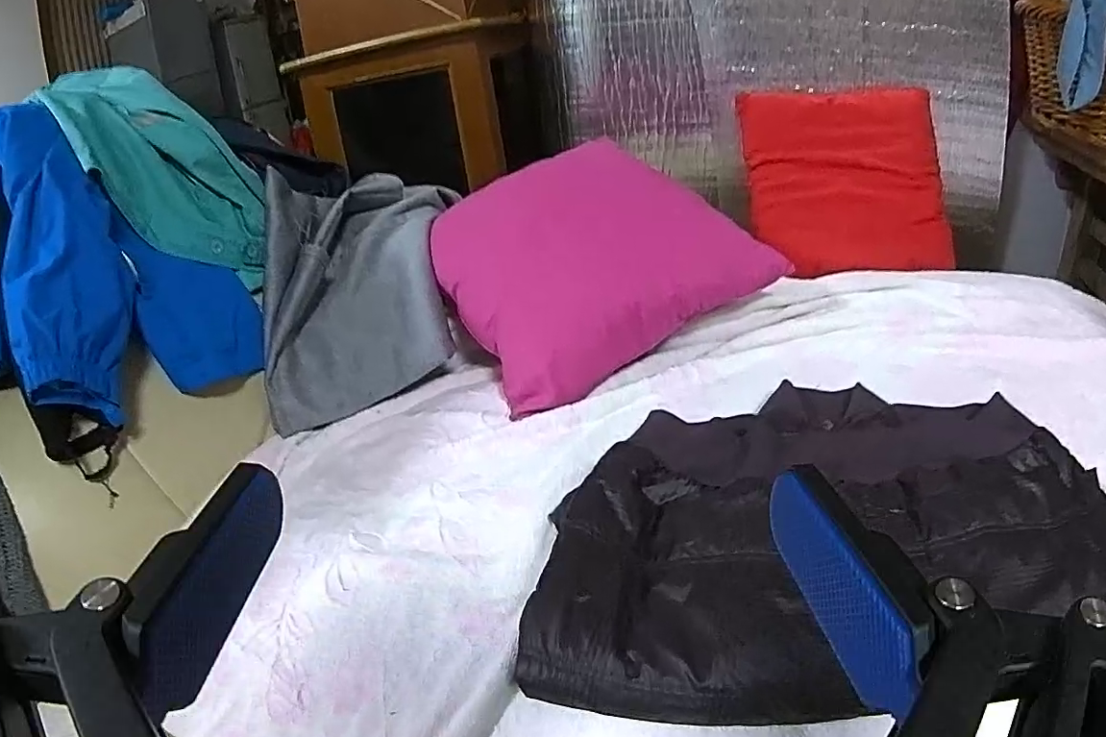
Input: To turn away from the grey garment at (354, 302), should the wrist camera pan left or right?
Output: right
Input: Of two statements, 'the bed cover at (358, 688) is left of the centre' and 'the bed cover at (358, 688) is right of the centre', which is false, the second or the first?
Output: the second
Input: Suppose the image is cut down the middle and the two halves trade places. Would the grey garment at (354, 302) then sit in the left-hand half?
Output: no
